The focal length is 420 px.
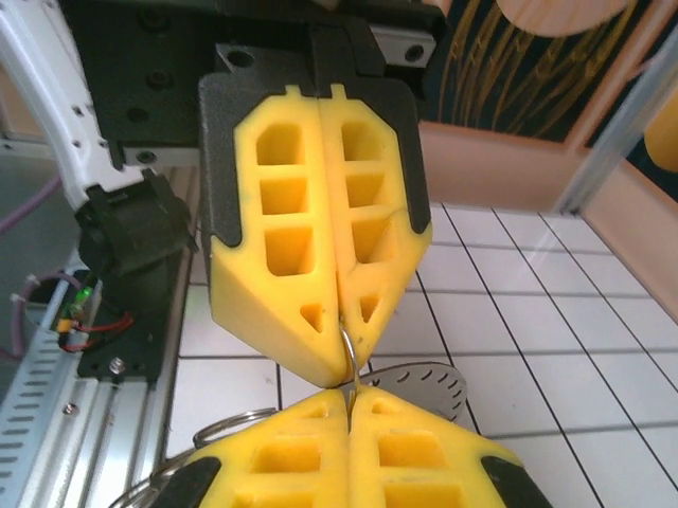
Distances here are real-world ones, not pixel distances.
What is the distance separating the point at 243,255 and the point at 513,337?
0.521 metres

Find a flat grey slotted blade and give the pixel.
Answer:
(426, 383)

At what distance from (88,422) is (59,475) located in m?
0.043

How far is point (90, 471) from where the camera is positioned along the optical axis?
328mm

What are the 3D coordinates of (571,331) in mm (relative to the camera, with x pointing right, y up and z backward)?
(316, -100, -563)

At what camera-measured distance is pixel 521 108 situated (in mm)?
710

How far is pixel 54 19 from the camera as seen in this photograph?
337mm

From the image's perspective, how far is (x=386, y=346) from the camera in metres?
0.480

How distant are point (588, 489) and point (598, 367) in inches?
6.76

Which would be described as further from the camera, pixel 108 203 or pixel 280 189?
pixel 108 203

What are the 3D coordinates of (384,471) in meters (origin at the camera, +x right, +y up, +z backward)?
(0.006, -0.031, -0.060)

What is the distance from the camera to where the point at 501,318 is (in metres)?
0.556

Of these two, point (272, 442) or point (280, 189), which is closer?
point (272, 442)

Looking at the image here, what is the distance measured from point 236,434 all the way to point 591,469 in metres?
0.481

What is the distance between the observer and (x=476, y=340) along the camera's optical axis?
1.692ft

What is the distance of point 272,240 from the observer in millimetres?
90

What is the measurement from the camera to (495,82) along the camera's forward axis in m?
0.671

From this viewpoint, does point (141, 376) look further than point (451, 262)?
No
